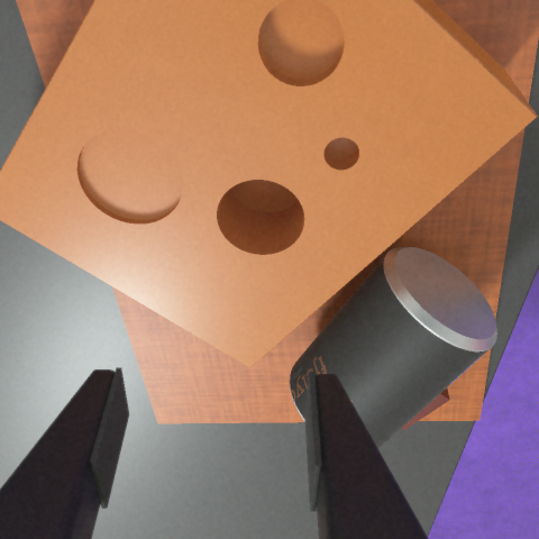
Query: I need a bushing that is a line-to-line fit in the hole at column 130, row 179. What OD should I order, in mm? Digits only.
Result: 48
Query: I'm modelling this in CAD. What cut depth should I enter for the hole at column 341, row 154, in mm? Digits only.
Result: 10
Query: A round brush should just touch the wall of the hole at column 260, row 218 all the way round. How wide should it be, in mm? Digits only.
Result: 41
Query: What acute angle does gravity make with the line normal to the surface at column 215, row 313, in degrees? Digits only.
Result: 0
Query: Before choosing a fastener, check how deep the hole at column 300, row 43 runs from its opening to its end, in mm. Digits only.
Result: 8
